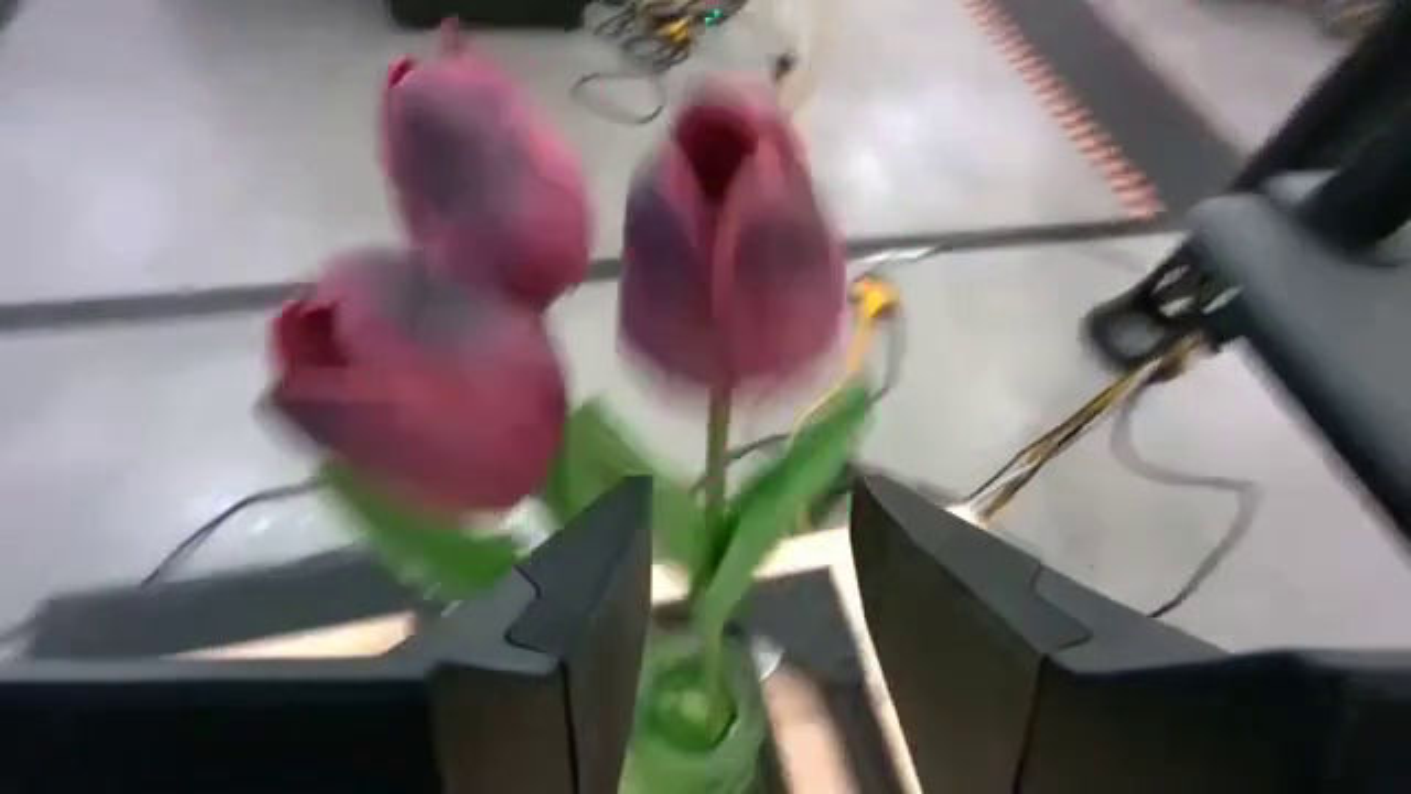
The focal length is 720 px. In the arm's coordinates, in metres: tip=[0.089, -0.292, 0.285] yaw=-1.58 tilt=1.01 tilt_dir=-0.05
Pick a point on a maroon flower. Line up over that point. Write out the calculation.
Maroon flower: at (481, 166)
Where the gripper would land: (694, 754)
Offset right in the picture ≈ -0.046 m
Offset up in the picture ≈ 0.044 m
Picture right, in the arm's axes = (cos(yaw), sin(yaw)) = (cos(-1.58), sin(-1.58)) = (-0.009, -1.000)
Picture up, in the arm's axes = (-sin(yaw), cos(yaw)) = (1.000, -0.009)
Move = offset right · picture right + offset up · picture up = -0.046 · (-0.009, -1.000) + 0.044 · (1.000, -0.009) = (0.044, 0.046) m
Goal = tip + move = (0.089, -0.292) + (0.044, 0.046) = (0.133, -0.246) m
Distance to move = √(0.044² + 0.046²) = 0.064 m
Lined up already (within 0.02 m)? 0.064 ≥ 0.02, so no
